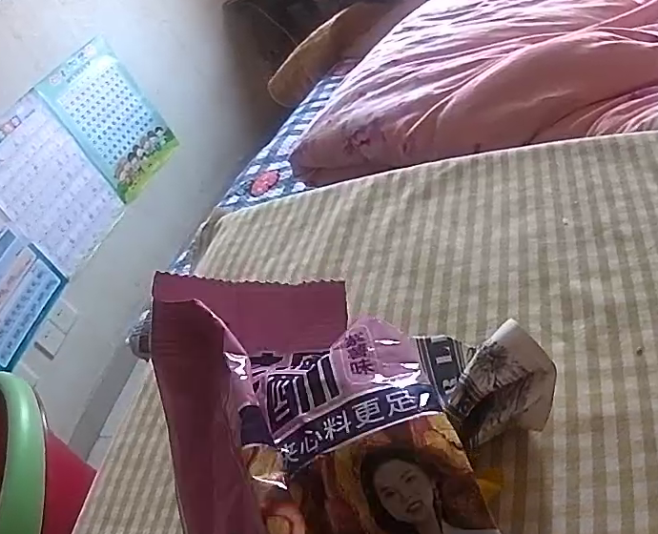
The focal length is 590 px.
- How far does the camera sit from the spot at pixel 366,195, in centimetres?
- 41.0 cm
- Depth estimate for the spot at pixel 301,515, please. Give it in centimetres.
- 10.5 cm
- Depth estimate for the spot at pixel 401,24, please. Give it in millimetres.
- 1346 mm
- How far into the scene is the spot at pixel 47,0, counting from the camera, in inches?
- 72.0 in
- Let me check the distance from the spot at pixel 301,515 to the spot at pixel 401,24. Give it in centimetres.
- 141.1 cm
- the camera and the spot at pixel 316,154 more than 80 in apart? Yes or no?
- no
